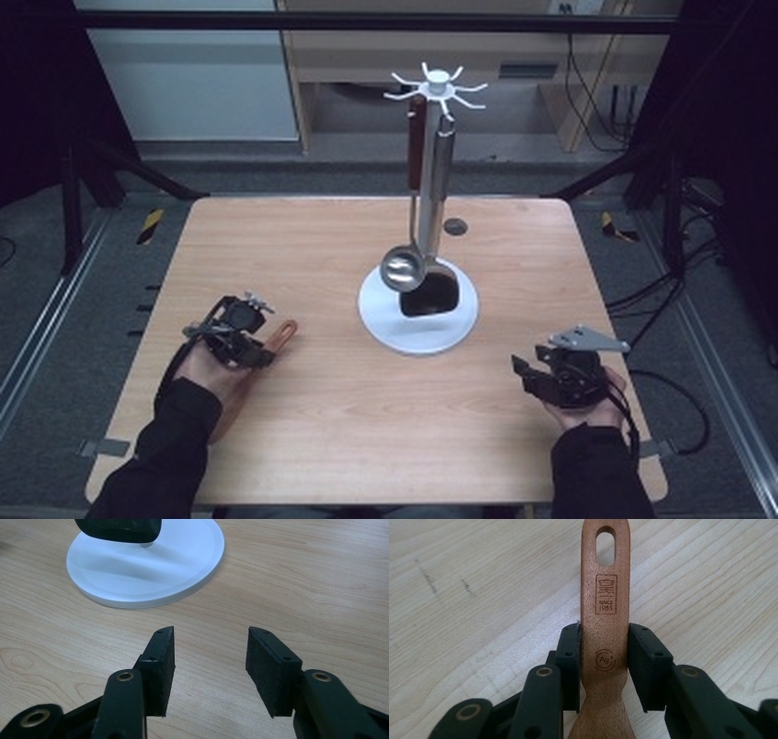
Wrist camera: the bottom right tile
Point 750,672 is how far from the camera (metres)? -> 0.129 m
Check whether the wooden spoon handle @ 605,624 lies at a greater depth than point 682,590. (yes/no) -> no
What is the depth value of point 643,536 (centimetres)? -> 13.8 cm
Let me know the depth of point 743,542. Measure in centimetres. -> 13.6 cm
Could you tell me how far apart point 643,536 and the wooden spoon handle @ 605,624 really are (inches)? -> 3.2 in
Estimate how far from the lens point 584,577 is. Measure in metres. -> 0.094 m
